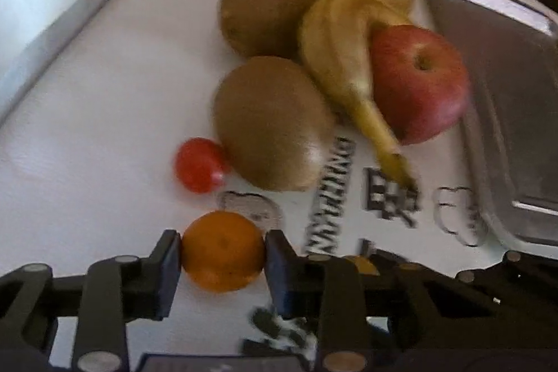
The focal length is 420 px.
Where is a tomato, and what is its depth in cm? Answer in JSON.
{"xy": [200, 165], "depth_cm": 18.1}
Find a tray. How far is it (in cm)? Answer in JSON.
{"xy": [545, 109], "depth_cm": 28.2}
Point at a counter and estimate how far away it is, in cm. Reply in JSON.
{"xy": [62, 177], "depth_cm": 18.5}
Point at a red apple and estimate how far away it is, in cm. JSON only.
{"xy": [419, 84], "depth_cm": 19.2}
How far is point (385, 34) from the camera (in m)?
0.206
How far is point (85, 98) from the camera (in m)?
0.212
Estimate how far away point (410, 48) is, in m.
0.201
